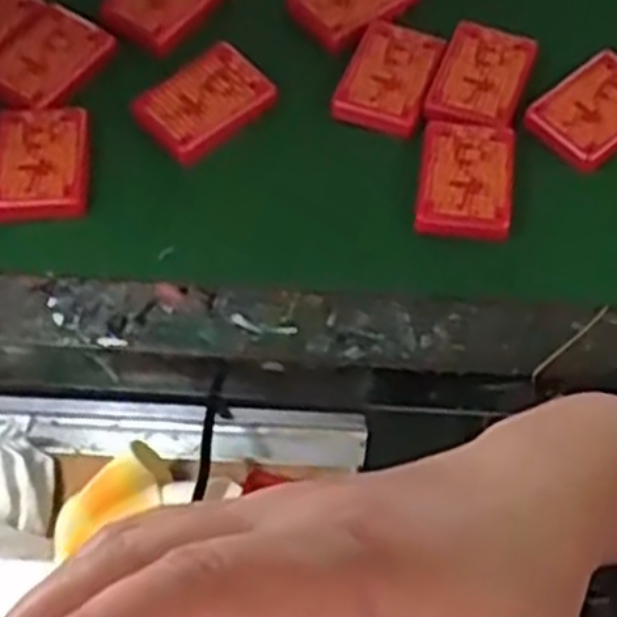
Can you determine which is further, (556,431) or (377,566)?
(556,431)

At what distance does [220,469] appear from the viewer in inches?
24.01

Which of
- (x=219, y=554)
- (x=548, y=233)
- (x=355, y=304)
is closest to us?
(x=219, y=554)

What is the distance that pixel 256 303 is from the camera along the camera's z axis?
1.912ft

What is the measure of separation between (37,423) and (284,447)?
0.161 m

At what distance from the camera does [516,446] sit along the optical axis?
0.849 ft

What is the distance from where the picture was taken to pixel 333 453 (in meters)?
0.641

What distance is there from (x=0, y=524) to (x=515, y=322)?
1.007 feet

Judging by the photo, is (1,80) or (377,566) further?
(1,80)

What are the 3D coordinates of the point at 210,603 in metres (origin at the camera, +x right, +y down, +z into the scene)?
(-0.018, 0.055, 0.186)

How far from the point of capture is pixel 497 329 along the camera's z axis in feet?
1.809

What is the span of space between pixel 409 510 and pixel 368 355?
33.1 centimetres

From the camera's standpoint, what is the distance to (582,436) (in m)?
0.269

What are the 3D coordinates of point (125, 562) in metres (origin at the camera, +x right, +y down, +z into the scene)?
(-0.036, 0.051, 0.204)

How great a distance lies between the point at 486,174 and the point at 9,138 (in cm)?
29.4

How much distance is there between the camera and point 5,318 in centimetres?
59.7

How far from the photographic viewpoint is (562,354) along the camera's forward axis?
1.758 feet

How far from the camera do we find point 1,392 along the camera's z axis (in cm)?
66.2

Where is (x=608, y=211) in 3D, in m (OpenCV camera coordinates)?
(0.232, -0.075, 0.757)

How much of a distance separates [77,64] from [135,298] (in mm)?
184

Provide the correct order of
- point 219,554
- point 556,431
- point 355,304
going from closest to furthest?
point 219,554 < point 556,431 < point 355,304

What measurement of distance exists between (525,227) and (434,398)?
0.898ft

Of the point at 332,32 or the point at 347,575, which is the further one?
the point at 332,32
